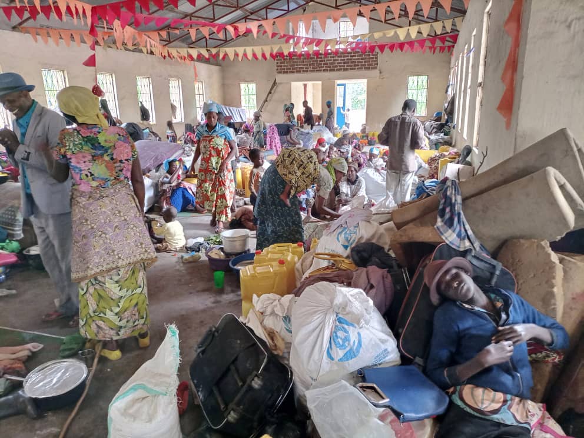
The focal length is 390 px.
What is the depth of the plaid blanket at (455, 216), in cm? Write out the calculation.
Edges: (447, 177), (479, 252)
Actual size ≈ 41.8 cm
Size in the image = √((479 - 447)² + (252 - 177)²) = 82 px
Depth = focal length × actual size / size in the image = 390 × 41.8 / 82 = 198.8 cm
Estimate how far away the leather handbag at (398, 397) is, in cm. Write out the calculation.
Edges: (372, 404), (448, 397)
Actual size ≈ 30.9 cm
Size in the image = √((448 - 372)² + (404 - 397)²) = 76 px
Depth = focal length × actual size / size in the image = 390 × 30.9 / 76 = 158.6 cm
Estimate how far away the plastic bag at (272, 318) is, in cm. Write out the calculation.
Edges: (285, 294), (286, 342)
Actual size ≈ 27.4 cm
Size in the image = √((286 - 285)² + (342 - 294)²) = 48 px
Depth = focal length × actual size / size in the image = 390 × 27.4 / 48 = 222.6 cm
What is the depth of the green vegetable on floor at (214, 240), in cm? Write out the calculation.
Edges: (204, 240), (221, 240)
Actual size ≈ 23.3 cm
Size in the image = 221 - 204 = 17 px
Depth = focal length × actual size / size in the image = 390 × 23.3 / 17 = 534.5 cm
